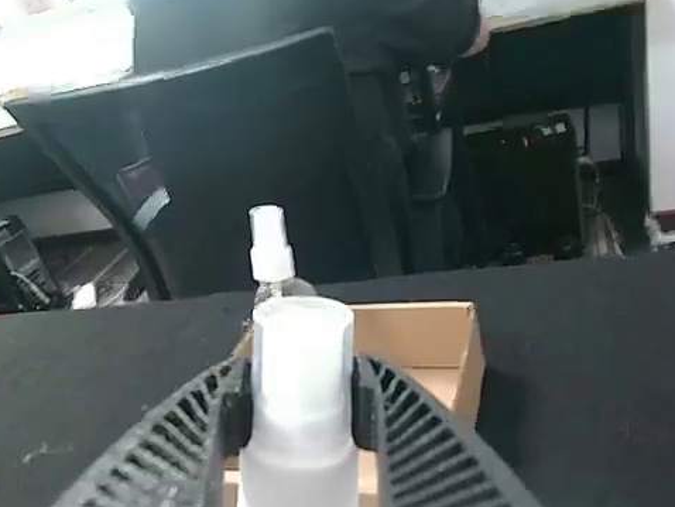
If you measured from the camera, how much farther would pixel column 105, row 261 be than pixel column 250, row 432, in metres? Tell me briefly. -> I'd say 2.074 meters.
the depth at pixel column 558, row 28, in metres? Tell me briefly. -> 1.391 meters from the camera.
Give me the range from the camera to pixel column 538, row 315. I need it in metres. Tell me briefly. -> I'd say 0.426 meters.
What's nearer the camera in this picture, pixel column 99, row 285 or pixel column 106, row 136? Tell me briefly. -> Closer: pixel column 106, row 136
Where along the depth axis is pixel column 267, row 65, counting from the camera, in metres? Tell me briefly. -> Roughly 0.683 meters from the viewpoint.
